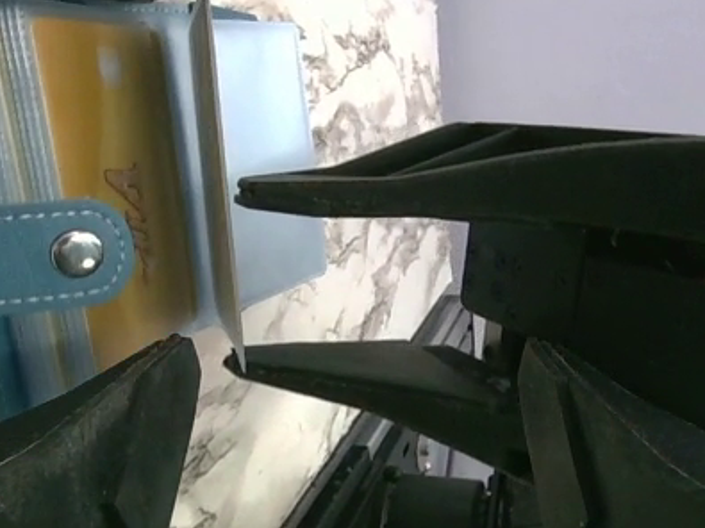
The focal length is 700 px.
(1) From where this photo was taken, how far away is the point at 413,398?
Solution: 17.9 cm
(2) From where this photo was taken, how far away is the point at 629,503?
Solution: 8.5 cm
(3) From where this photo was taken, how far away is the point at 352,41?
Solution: 39.0 cm
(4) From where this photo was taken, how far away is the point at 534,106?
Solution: 60.9 cm
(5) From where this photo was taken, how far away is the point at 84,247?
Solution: 14.1 cm
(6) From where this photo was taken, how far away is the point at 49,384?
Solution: 16.4 cm
